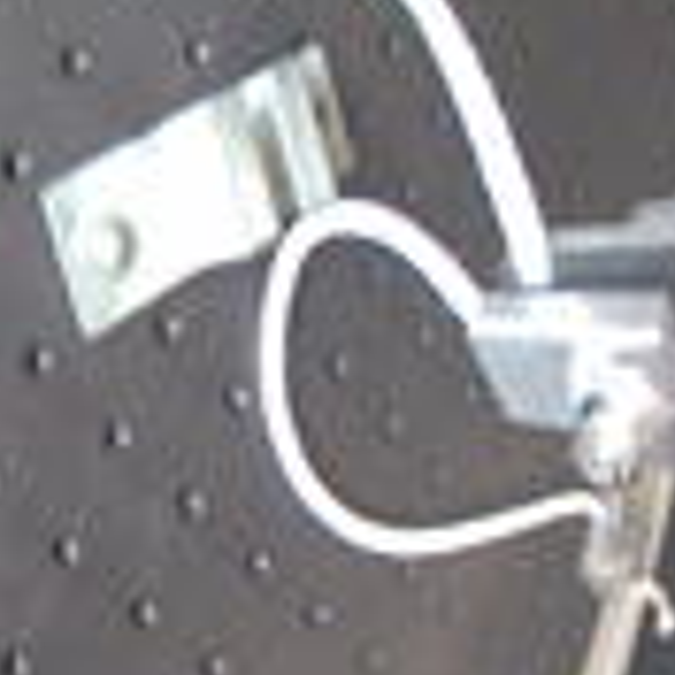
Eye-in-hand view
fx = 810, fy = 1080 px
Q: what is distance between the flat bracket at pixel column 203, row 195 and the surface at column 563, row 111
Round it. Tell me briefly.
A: About 0.17 m apart.
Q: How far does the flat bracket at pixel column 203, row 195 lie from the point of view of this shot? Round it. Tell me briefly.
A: Estimated at 0.19 m.
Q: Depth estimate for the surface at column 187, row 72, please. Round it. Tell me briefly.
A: Around 0.20 m.
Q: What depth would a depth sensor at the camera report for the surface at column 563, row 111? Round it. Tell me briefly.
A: Roughly 0.30 m.
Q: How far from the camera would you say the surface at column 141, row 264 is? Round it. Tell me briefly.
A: I'd say 0.19 m.
